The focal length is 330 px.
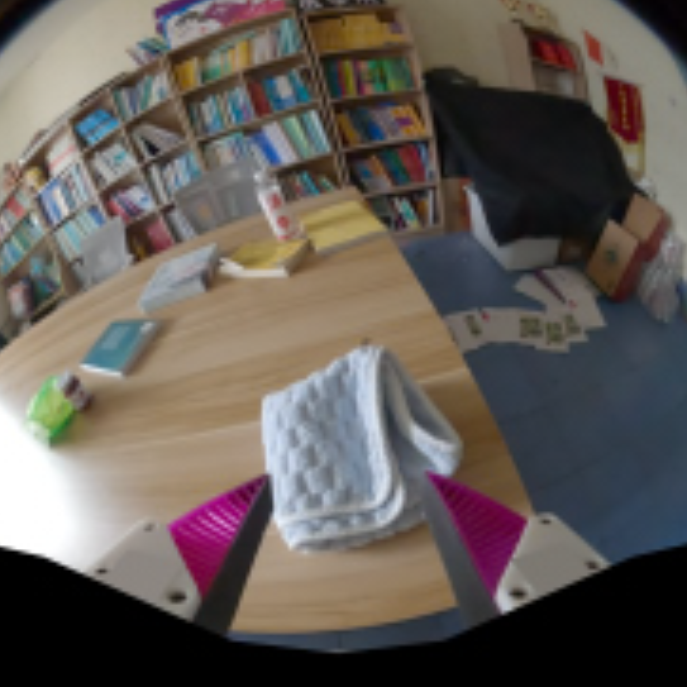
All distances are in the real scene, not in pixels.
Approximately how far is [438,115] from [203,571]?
2103 millimetres

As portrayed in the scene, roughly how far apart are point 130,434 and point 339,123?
1.938 metres

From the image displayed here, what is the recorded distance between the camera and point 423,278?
184.8 centimetres

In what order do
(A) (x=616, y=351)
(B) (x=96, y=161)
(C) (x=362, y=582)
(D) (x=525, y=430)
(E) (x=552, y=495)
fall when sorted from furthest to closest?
(B) (x=96, y=161) > (A) (x=616, y=351) > (D) (x=525, y=430) > (E) (x=552, y=495) > (C) (x=362, y=582)

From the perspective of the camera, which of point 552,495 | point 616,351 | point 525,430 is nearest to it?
point 552,495

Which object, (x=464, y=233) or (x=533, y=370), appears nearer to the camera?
(x=533, y=370)

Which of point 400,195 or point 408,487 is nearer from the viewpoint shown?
point 408,487

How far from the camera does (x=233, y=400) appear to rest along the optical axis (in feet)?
1.625

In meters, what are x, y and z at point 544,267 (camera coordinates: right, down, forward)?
(1.198, -0.459, 1.680)

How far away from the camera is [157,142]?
1.518 m

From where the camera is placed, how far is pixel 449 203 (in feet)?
6.751

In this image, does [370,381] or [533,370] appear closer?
[370,381]

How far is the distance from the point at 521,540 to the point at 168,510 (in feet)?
1.469

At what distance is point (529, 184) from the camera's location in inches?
55.26

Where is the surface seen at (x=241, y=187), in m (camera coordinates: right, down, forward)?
(-0.520, -0.800, 1.512)

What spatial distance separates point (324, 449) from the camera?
1.040 ft

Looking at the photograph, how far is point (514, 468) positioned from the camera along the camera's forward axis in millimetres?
320

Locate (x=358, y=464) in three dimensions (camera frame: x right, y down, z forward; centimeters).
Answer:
(1.5, 11.8, 30.9)

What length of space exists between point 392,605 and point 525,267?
1.897 m

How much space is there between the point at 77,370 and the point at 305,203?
0.911 metres

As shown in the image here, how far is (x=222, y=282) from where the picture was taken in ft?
2.614

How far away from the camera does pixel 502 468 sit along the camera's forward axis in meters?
0.325

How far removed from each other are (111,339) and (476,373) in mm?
1293
